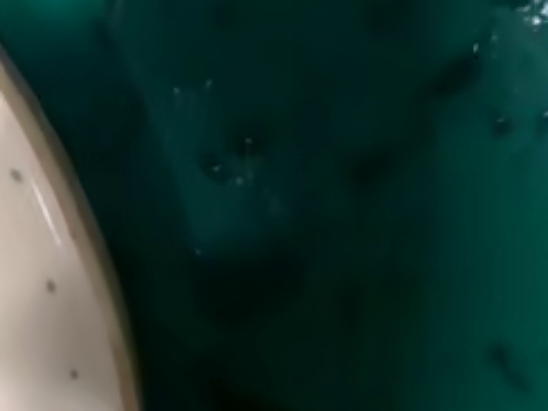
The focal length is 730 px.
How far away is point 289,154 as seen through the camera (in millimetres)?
86

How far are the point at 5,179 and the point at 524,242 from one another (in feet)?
0.203

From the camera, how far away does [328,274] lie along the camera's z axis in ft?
0.291

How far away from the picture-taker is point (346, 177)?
0.086 meters

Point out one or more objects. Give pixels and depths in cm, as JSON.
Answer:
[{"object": "tray", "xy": [510, 145], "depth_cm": 8.4}]

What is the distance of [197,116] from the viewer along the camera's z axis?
8.7 cm

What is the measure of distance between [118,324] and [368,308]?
31 millimetres

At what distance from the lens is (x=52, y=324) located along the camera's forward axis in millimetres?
94

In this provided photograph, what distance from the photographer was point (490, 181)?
0.278 ft

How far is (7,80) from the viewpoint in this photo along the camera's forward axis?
0.088 m

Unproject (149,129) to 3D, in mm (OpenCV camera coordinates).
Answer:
(-15, -9, 88)

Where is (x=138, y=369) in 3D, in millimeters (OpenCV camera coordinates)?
(-18, 21, 93)

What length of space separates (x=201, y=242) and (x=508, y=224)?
3.4 centimetres

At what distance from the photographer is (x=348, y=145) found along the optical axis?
8.5 centimetres
